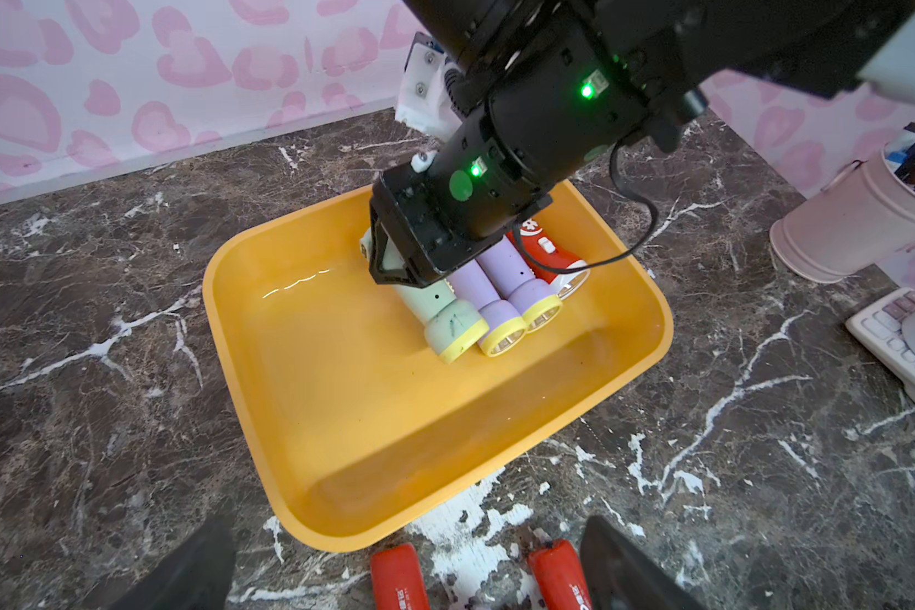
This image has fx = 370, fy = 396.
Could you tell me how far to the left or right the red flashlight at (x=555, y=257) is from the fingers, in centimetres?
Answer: 14.8 centimetres to the right
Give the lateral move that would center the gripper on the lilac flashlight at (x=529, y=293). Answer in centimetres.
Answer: 11.3 centimetres to the right
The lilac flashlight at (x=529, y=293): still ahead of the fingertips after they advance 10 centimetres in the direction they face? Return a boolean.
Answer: true
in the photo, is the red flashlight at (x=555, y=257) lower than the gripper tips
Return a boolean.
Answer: false
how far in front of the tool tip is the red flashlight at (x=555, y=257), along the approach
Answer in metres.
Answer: ~0.292 metres
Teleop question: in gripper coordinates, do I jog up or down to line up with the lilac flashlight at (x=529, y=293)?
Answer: down
